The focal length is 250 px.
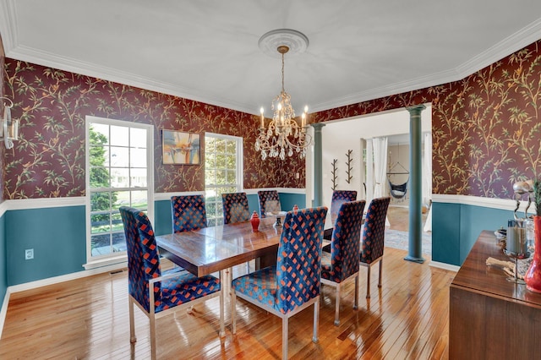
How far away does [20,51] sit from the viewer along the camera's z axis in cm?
271

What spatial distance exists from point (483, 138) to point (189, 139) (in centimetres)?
407

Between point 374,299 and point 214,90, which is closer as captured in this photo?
point 374,299

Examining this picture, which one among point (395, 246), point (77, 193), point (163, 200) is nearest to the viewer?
point (77, 193)

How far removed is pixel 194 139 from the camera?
4.23 meters

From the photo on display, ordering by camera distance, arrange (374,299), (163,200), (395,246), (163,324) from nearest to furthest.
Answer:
(163,324) < (374,299) < (163,200) < (395,246)

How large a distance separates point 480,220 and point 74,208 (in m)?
5.02

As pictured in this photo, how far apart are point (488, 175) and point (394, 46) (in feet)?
6.30

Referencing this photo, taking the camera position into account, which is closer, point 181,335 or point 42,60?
point 181,335

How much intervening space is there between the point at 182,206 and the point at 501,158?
145 inches

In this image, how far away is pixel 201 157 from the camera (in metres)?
4.35

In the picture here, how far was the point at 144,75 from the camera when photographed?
3463 millimetres

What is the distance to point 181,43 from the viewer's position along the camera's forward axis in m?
2.61

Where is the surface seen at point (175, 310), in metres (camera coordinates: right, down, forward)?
(-0.68, 0.93, 1.81)

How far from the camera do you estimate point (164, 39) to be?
252 cm

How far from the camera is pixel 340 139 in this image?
25.5 ft

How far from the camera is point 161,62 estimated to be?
3.06m

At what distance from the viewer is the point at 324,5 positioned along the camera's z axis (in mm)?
2010

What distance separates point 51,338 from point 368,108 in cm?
468

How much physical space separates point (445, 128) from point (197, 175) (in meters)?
3.82

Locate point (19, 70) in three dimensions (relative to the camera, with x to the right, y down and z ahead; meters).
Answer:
(-2.75, -1.20, 2.77)

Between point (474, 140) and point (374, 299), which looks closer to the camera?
point (374, 299)

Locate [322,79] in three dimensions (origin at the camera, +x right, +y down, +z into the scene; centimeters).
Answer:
(73, -142, 356)
